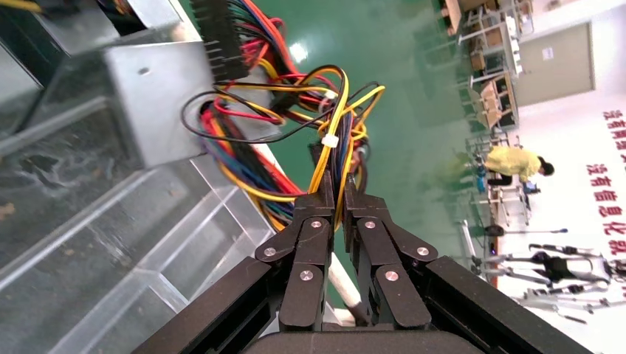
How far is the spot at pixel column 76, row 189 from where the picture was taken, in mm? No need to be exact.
291 mm
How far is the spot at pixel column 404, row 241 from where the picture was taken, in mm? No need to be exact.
108 mm
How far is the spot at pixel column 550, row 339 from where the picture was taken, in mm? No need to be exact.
70 mm
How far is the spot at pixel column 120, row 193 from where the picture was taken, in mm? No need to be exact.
322 mm
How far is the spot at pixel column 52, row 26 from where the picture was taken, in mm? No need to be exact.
167 mm
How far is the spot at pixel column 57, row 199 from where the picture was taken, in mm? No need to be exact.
279 mm
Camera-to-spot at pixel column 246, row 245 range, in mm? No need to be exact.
448 mm
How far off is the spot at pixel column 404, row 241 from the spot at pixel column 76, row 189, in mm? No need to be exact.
308 mm
